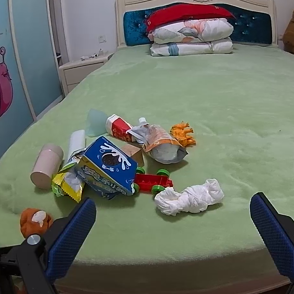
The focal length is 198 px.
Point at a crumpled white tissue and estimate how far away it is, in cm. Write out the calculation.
Location: (190, 197)
Edge pixels: (156, 206), (223, 191)
Size in the image = sqrt((223 - 156)^2 + (206 - 191)^2) = 69 px
True size: about 9.0 cm
Distance = focal length * true size / size in the image = 198 * 9.0 / 69 = 25.8 cm
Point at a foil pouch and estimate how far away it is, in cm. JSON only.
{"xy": [161, 142], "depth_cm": 29.4}
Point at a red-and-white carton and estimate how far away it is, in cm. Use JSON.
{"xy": [119, 127], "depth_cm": 40.7}
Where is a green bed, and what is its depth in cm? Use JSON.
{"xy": [284, 129], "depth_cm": 41.5}
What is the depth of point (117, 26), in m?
1.766
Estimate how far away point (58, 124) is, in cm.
49.8
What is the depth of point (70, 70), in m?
1.687
